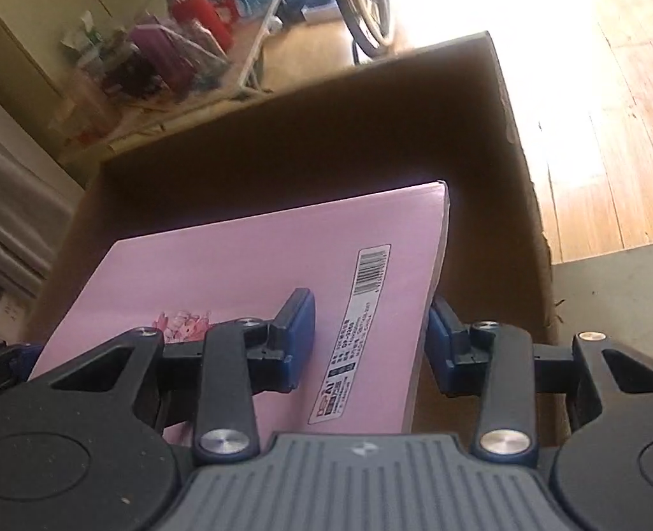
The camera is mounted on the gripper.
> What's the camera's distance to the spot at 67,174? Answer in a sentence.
I'd say 145.9 centimetres.
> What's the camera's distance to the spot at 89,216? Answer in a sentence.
I'd say 42.0 centimetres.
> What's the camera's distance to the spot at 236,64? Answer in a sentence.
I'd say 91.7 centimetres.
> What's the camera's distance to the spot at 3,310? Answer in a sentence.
I'd say 119.1 centimetres.
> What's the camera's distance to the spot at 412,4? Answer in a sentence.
I'd say 169.8 centimetres.
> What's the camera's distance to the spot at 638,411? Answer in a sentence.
I'd say 6.0 centimetres.
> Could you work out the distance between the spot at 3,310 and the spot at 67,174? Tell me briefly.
Somewhere around 52.5 centimetres.
